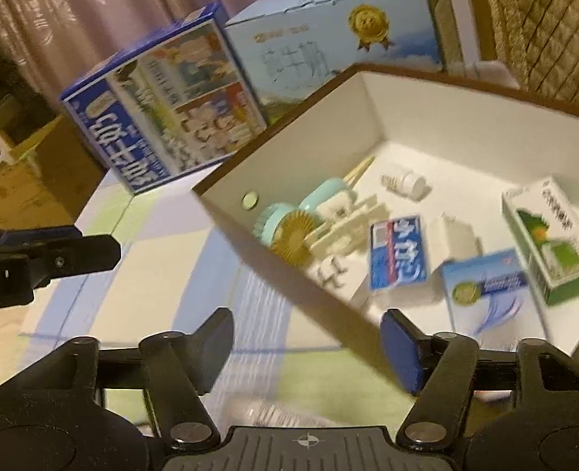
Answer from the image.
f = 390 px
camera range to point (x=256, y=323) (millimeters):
393
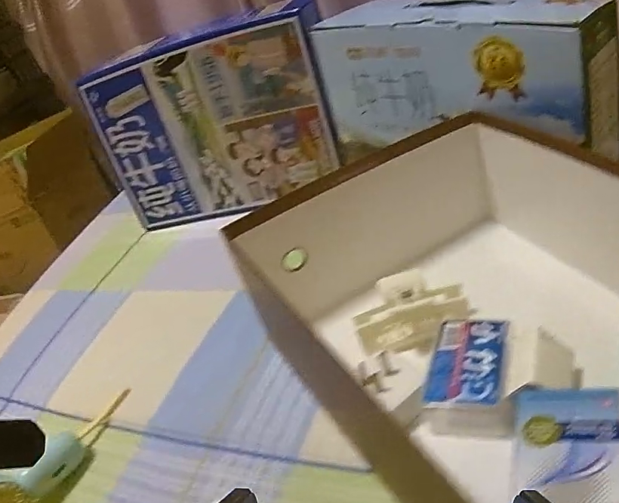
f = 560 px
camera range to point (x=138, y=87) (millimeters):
604
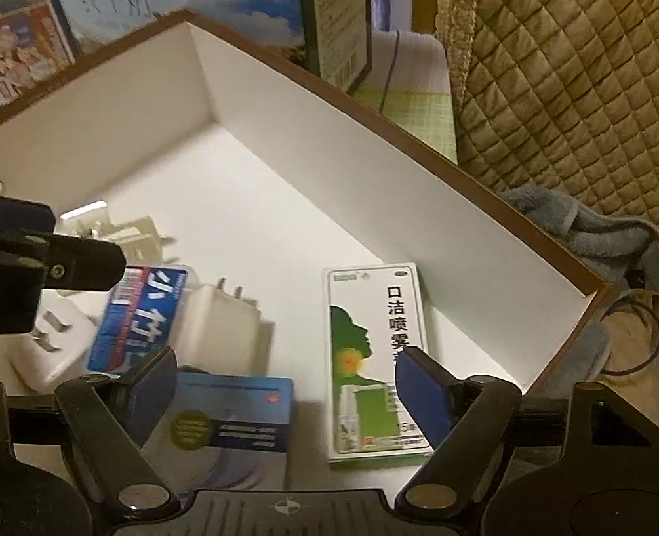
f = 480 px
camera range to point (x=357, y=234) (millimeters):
333
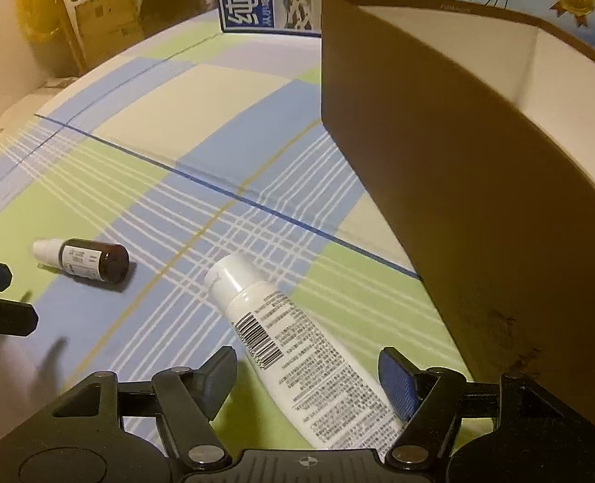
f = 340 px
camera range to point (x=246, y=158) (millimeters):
265
